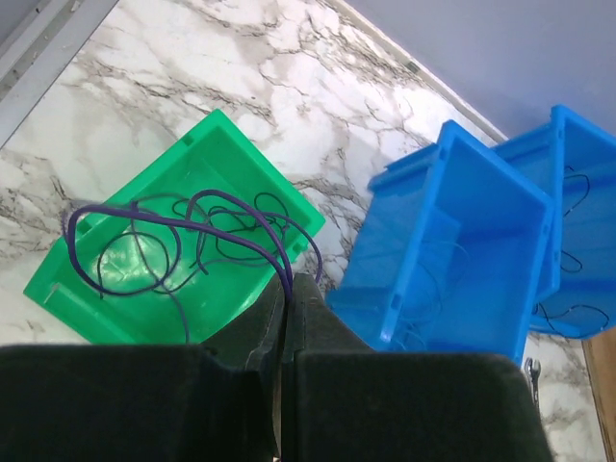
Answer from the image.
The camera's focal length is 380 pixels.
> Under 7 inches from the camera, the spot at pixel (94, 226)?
nope
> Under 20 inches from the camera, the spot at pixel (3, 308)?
yep
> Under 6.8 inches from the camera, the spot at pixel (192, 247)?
nope
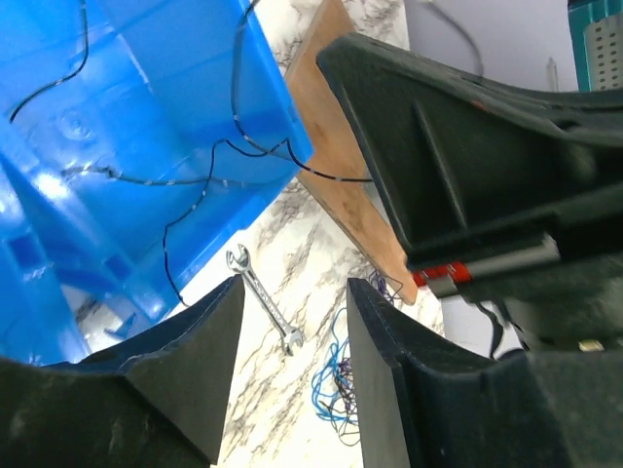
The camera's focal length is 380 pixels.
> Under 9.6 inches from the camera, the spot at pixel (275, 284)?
nope
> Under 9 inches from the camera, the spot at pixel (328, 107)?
nope
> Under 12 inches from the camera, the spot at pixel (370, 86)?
yep
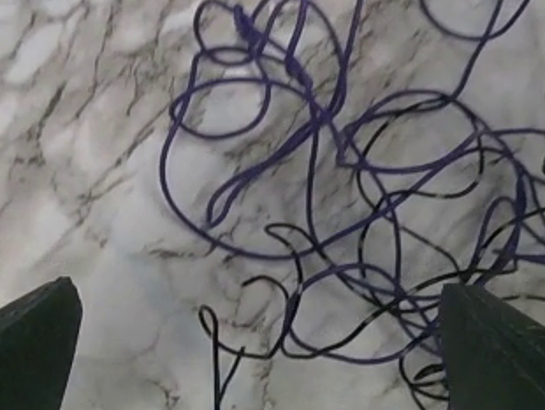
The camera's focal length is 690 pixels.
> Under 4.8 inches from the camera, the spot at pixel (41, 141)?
nope
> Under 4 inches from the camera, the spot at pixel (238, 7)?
nope
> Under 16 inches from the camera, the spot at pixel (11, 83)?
yep
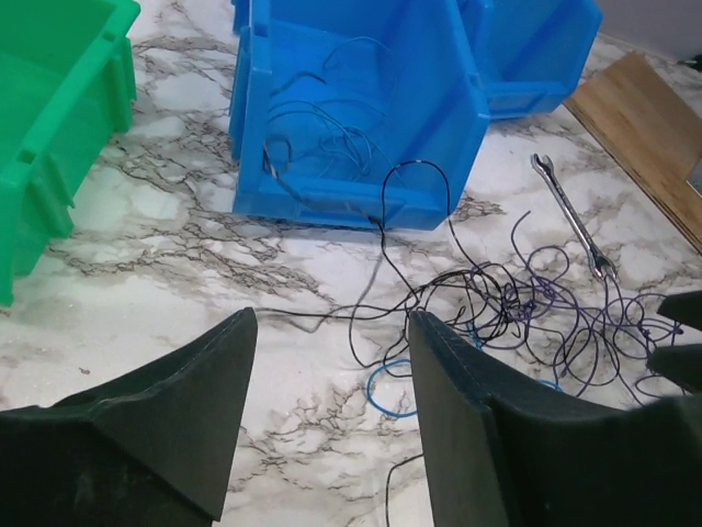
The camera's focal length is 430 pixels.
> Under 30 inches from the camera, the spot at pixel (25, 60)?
yep
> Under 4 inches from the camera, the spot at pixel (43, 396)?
nope
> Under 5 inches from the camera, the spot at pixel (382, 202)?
nope
